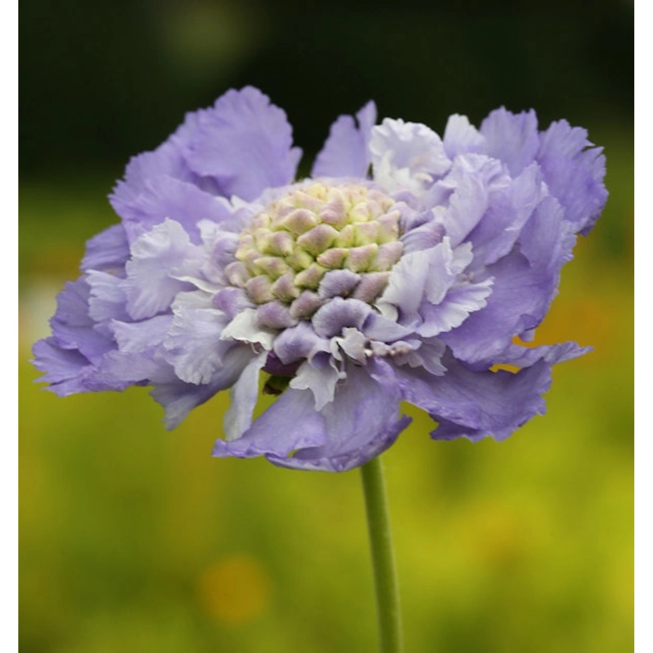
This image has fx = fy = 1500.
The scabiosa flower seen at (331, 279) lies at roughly 17.5 cm from the camera.
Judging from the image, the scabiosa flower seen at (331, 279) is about 6.5 cm long.
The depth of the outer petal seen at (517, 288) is 17.5 cm.
